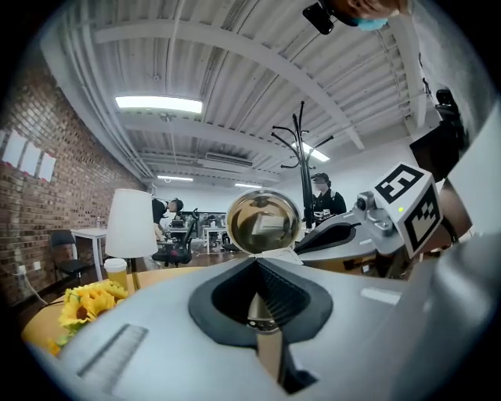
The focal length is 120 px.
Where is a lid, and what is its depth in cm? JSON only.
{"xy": [263, 220], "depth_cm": 18.9}
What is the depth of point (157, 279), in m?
0.420
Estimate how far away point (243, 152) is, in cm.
327.9
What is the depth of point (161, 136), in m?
2.236
